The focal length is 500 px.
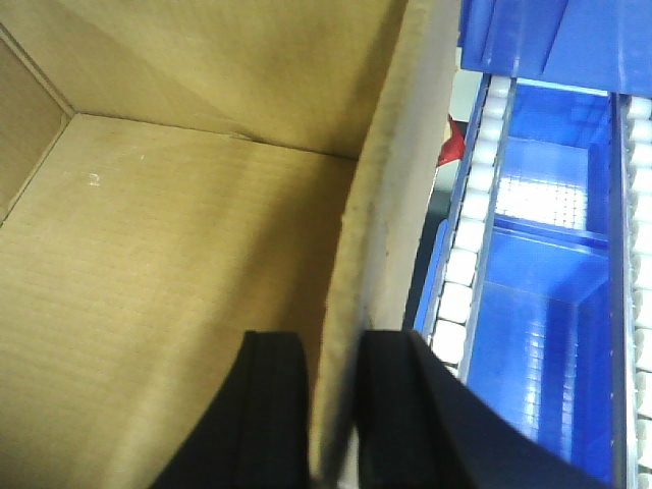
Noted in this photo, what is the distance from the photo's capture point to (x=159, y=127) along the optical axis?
367mm

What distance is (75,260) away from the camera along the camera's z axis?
0.32 meters

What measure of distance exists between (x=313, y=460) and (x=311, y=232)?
0.767 ft

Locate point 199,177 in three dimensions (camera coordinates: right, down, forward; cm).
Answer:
(-8.5, -3.4, 34.2)

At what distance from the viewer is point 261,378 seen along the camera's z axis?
9.0cm

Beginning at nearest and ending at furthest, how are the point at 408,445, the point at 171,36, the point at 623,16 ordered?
the point at 408,445, the point at 171,36, the point at 623,16

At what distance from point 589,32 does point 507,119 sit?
0.11 meters

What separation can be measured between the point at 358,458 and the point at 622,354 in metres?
0.38

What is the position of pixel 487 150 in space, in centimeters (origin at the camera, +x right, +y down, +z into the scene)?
(16.8, -8.1, 52.9)

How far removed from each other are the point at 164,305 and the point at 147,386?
1.83 inches

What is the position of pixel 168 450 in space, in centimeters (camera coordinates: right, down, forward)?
(-8.2, 11.6, 26.6)

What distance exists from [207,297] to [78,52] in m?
0.17

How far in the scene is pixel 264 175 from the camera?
0.34 meters

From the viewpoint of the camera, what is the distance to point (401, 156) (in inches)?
4.43

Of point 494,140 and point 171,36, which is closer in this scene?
point 171,36

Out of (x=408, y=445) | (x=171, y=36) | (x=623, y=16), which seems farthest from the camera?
(x=623, y=16)

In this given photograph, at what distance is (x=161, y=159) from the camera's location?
0.35m

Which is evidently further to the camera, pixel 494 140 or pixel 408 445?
pixel 494 140

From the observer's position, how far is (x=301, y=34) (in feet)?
0.78

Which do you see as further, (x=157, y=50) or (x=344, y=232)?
(x=157, y=50)

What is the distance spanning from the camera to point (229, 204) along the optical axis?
330mm

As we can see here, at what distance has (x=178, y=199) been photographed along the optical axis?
336 mm

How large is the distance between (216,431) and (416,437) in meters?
0.03
